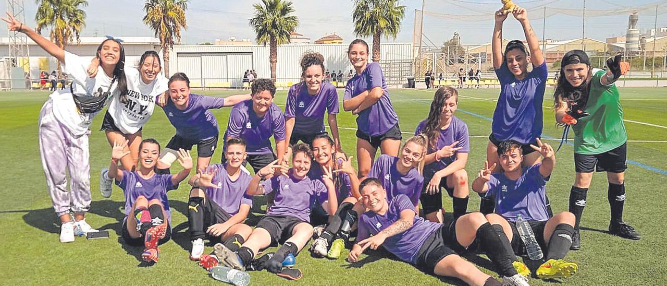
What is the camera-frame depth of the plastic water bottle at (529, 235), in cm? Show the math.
Edges: (519, 215), (537, 260)
Physical size across the view ≈ 41.6 cm
Size in the image = sqrt((537 - 519)^2 + (260 - 215)^2) = 48 px
Focal length ≈ 490 px
Depth = focal length * physical size / size in the image = 490 * 41.6 / 48 = 424.7 cm
